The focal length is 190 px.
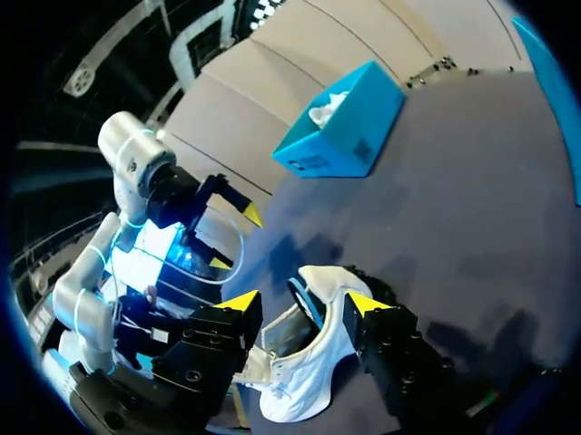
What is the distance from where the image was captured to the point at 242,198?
0.866 ft

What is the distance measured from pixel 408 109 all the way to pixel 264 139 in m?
1.528

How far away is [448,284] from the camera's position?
6.42 inches

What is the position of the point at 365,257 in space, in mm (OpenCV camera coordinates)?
(98, 56, 289)

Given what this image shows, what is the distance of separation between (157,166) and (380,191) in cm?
38.1

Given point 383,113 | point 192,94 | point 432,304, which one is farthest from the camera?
point 192,94

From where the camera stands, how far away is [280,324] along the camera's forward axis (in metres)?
0.219

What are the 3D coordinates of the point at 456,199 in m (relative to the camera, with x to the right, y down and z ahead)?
(0.205, -0.031, 0.195)

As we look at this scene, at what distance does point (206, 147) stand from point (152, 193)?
5.608 feet

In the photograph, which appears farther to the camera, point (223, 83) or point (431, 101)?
point (223, 83)

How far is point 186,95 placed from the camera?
1265mm

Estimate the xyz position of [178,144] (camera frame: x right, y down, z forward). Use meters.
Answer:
(-1.227, -0.768, 1.465)

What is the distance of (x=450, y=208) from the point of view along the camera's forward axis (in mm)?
199

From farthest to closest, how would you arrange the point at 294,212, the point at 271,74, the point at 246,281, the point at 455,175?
the point at 271,74 > the point at 246,281 > the point at 294,212 > the point at 455,175

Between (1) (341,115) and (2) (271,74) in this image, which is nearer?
(1) (341,115)

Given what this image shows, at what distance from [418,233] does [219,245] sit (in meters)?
2.092

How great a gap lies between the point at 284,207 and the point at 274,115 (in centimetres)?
130.9

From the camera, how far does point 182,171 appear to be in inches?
9.89

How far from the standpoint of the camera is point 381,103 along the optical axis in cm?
36.2

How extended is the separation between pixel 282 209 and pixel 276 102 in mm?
1411

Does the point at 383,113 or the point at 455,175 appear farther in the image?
the point at 383,113

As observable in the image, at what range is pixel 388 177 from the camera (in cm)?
33.0

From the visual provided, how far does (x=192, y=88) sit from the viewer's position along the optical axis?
1250mm
